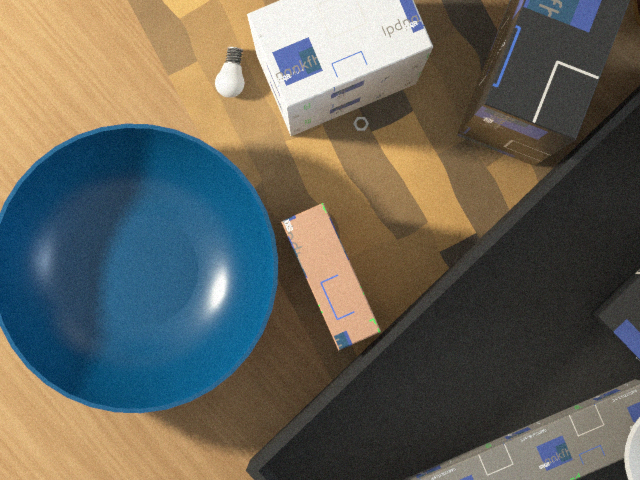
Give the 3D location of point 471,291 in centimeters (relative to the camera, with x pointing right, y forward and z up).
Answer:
(10.7, 114.4, -3.6)

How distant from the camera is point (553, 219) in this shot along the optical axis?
1146 mm

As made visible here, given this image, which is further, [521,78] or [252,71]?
[252,71]

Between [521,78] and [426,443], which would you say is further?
[426,443]

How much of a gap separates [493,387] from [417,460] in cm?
7.4

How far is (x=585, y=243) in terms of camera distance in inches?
45.09

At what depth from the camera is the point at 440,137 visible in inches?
45.29

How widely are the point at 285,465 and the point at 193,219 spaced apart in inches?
7.30

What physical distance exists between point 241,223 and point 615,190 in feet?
0.875

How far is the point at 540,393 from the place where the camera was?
3.744 feet

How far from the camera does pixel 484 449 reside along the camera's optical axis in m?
1.113

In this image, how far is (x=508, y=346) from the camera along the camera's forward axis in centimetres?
114.2

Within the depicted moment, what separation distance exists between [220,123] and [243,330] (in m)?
0.152

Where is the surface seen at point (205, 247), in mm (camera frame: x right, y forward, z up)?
(-81, 1142, -5)

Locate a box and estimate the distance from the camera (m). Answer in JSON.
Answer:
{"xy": [331, 276], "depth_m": 1.072}

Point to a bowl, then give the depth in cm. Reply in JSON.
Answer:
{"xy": [135, 268], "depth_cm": 114.3}

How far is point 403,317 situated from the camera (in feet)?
3.564

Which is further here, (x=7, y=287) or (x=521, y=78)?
(x=7, y=287)

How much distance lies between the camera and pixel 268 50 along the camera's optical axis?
0.981 m
